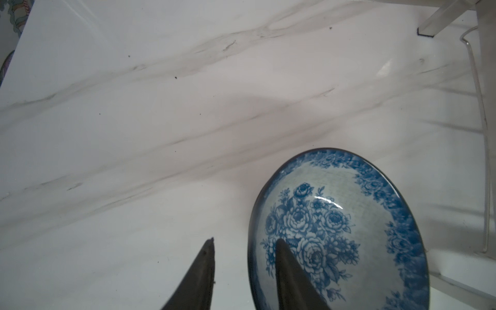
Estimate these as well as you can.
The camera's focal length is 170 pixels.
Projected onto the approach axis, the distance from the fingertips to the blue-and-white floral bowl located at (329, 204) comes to 0.05m.
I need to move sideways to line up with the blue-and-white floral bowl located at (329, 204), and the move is 0.07m to the right.
